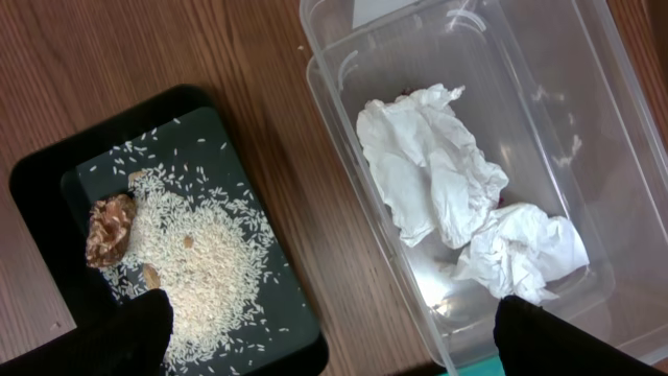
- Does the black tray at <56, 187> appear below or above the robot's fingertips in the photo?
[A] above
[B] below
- A
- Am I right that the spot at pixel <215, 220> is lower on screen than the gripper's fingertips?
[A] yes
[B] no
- B
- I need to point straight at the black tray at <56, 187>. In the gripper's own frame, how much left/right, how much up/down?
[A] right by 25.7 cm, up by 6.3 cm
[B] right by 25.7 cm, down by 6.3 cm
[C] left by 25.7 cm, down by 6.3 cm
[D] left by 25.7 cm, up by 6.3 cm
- C
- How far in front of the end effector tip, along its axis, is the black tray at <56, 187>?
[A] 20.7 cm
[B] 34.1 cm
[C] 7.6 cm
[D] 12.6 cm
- A
